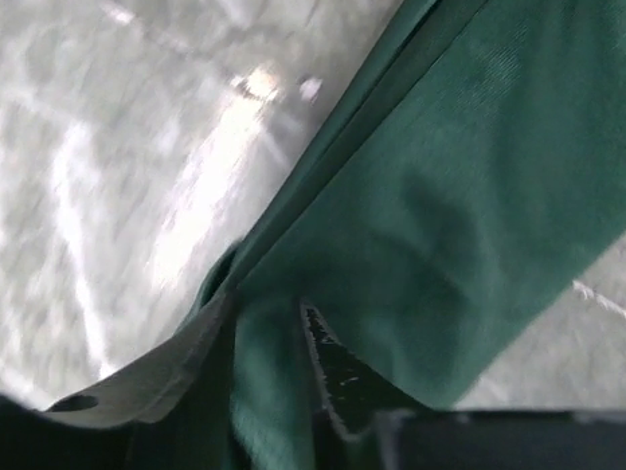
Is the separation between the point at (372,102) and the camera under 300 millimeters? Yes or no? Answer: Yes.
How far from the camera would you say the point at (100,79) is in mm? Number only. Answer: 148
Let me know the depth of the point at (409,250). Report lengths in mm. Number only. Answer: 147
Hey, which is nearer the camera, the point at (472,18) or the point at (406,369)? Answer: point at (472,18)
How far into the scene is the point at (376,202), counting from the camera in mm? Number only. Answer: 144
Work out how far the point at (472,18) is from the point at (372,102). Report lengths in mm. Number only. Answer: 31
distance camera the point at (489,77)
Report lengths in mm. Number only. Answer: 135
